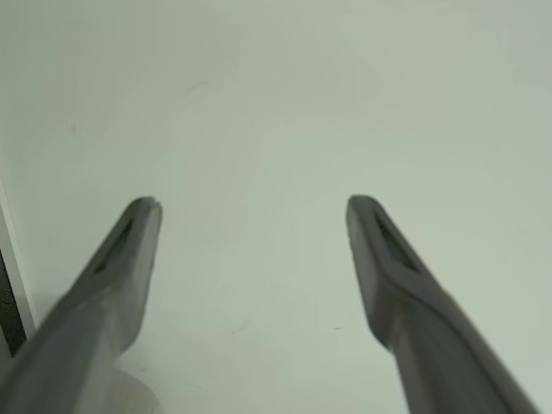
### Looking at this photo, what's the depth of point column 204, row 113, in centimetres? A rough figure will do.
Approximately 60 cm.

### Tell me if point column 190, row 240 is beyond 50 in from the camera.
Nope.

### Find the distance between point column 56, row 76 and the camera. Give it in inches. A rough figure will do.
Close to 23 in.

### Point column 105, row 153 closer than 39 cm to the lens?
Nope.

